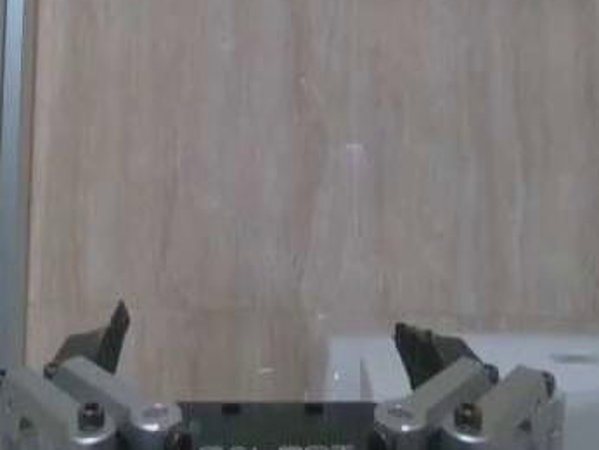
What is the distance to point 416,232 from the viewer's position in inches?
29.26

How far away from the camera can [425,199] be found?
74.9cm

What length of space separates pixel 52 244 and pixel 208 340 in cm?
21.5

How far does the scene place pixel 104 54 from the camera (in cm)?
70.6

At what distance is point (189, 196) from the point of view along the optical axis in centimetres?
70.5

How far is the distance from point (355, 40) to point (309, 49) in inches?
2.54

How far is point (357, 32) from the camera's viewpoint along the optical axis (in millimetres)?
755

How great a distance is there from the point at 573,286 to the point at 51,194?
674 millimetres

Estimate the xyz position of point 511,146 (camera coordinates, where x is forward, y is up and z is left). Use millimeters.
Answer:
(770, 80, -277)

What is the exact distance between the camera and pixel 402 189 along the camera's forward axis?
74.6 centimetres

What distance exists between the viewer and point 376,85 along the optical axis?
0.753 metres

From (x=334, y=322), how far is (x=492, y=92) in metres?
0.316

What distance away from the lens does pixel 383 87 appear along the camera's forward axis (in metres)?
0.754

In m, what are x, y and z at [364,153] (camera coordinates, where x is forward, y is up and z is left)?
(0.742, 0.071, -0.082)

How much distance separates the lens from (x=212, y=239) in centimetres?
70.4

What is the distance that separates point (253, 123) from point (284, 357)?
0.738ft

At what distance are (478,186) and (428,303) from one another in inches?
5.34

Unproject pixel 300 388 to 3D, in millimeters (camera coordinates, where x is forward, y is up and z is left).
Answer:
(707, -149, 2)
